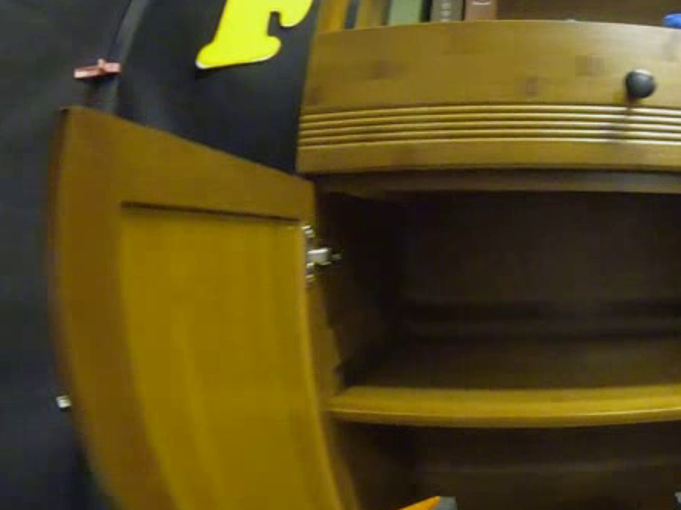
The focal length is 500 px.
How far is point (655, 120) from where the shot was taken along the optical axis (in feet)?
1.04

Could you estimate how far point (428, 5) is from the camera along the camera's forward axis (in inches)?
23.85

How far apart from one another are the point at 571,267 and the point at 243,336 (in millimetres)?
521

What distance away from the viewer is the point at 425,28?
0.39m

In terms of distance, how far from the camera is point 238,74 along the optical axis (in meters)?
0.93

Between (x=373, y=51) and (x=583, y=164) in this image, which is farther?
(x=373, y=51)

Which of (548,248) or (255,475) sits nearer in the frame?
(255,475)

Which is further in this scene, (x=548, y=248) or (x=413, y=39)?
(x=548, y=248)

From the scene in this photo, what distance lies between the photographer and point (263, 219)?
1.146 ft

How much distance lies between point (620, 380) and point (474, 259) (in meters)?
0.32

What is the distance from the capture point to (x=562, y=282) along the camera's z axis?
2.154 feet

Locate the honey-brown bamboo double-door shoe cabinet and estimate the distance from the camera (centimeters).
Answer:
(594,120), 33.6 centimeters

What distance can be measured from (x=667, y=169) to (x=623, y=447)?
60.2 cm

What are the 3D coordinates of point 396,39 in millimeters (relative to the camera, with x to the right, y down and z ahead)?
(32, -214, 398)

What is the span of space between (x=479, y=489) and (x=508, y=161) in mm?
630

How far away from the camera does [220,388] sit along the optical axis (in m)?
0.28

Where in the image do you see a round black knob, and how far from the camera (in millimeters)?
[641, 83], 304 millimeters

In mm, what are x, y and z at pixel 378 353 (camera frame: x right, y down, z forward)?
(42, 137, 602)

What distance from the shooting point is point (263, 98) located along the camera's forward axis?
0.91 meters
